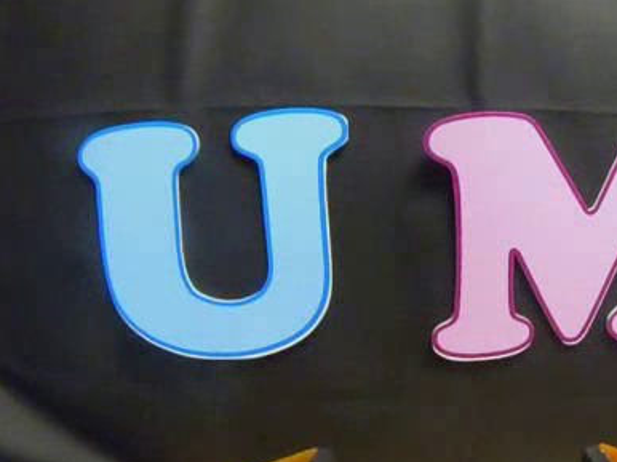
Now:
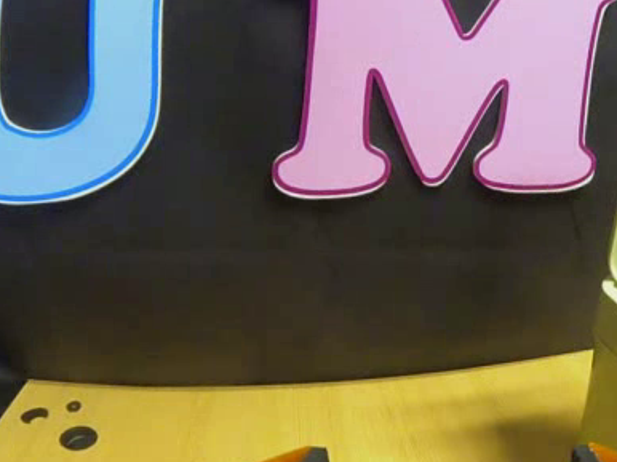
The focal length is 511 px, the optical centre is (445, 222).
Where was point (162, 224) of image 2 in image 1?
[332, 378]
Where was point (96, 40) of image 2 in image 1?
[271, 224]
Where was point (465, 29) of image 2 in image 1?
[589, 204]
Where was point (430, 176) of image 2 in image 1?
[569, 336]
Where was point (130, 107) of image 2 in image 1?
[306, 284]
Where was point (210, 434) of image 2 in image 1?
out of view
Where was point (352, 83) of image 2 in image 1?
[496, 262]
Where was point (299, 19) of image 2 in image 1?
[446, 208]
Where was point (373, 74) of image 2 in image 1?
[513, 253]
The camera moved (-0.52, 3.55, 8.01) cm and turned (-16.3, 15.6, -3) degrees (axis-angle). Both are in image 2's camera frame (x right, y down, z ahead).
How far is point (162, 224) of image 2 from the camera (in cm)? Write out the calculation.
Same point in image 1: (332, 378)
Lens distortion: too large to triangulate
Estimated depth ≈ 46.9 cm
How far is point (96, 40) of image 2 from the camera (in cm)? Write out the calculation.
Same point in image 1: (271, 224)
Lens distortion: too large to triangulate
Estimated depth ≈ 36.6 cm
